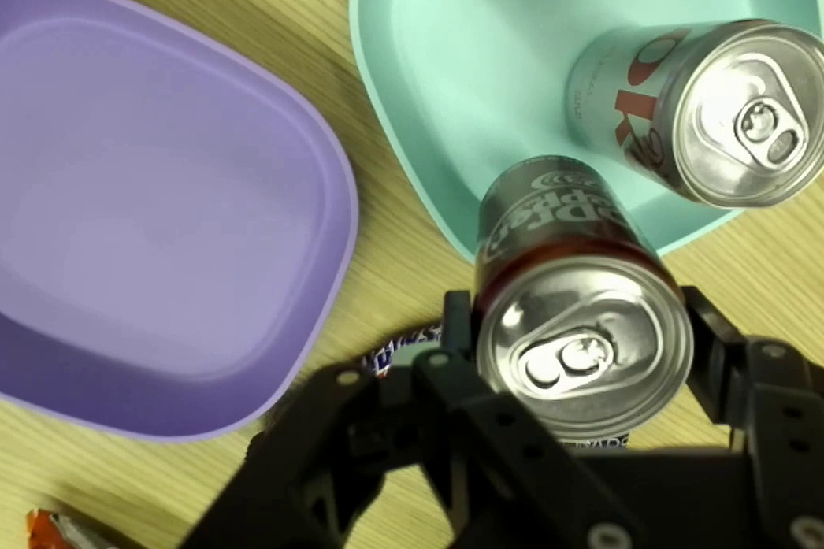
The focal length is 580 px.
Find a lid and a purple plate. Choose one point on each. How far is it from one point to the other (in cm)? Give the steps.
Lid: at (584, 337), depth ≈ 14.5 cm
Purple plate: at (157, 205), depth ≈ 26.2 cm
Difference in the image plane ≈ 17.5 cm
Depth difference = 26.2 − 14.5 = 11.7 cm
Straight-line distance = √(difference in the image plane² + depth difference²) = √(17.5² + 11.7²) = 21.1 cm
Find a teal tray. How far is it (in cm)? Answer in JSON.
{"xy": [469, 46], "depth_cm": 25.3}
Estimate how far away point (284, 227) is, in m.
0.271
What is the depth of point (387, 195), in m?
0.273
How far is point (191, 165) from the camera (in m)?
0.257
